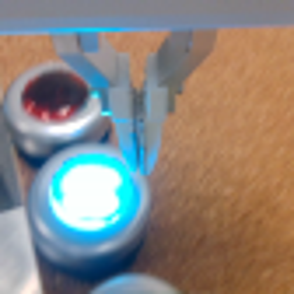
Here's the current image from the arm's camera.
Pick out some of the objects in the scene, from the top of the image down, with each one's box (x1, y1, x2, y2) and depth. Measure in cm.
1. silver metal object: [4, 63, 112, 158]; 22.5 cm
2. red button light: [21, 70, 88, 122]; 23.3 cm
3. silver metal object: [28, 144, 150, 273]; 18.6 cm
4. glowing blue button light: [49, 154, 133, 231]; 19.6 cm

